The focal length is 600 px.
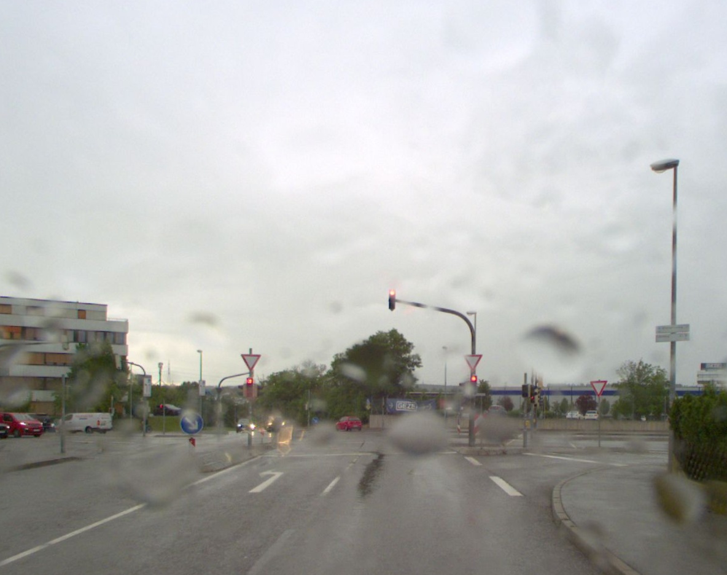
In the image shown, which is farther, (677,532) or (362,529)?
(362,529)

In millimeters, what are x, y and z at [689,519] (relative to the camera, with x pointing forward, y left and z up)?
(7014, -4178, -2879)

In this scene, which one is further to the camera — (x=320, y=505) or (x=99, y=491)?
(x=99, y=491)

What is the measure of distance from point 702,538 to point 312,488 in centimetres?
737

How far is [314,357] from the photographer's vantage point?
84.4 feet

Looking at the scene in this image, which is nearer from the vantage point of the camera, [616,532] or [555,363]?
[616,532]

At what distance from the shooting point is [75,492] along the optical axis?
11557 millimetres

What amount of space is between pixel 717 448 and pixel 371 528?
4.83m

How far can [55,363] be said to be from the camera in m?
79.9

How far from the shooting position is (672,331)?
14939mm

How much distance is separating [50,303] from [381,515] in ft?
274

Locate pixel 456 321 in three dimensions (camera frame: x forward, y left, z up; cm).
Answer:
(2549, -403, -147)

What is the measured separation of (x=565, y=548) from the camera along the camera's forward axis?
243 inches

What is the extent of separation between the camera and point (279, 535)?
22.6 feet

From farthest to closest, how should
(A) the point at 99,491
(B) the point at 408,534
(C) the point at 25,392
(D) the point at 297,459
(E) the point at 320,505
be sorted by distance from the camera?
(C) the point at 25,392 > (D) the point at 297,459 > (A) the point at 99,491 > (E) the point at 320,505 > (B) the point at 408,534

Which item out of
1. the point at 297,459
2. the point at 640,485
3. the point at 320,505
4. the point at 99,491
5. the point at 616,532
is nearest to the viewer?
the point at 616,532

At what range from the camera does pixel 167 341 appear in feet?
52.9

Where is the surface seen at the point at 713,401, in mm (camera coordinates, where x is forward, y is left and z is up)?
(8822, -5437, -1713)

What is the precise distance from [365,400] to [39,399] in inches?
1678

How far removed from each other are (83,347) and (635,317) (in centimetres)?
7350

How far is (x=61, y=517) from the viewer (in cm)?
851

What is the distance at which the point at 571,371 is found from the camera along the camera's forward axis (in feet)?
84.9

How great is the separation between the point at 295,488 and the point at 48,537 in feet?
17.2
